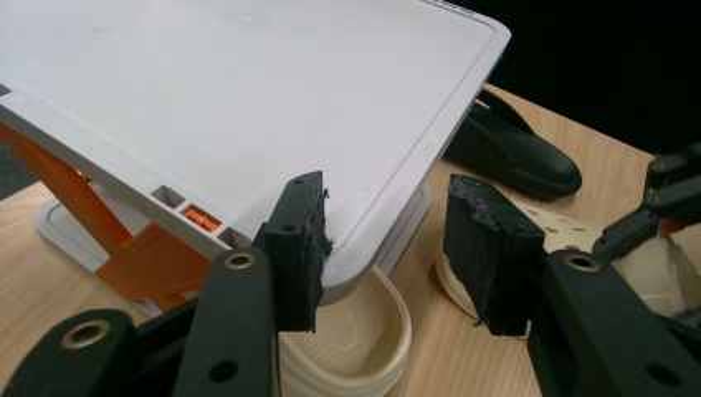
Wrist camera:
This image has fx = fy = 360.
How far into the scene is point 182,111, counting from the camera? A rough figure will do. Reply in plain English.
It's about 13 cm away.
How far into the scene is point 417,334, counting from the camera? A rough figure will do. Reply in plain English.
It's about 27 cm away.
How far into the scene is point 242,108, counting from the camera? A rough figure will do. Reply in plain English.
It's about 14 cm away.
How far into the scene is point 308,377, counting from the camera? A rough figure will do. Reply in plain English.
It's about 19 cm away.
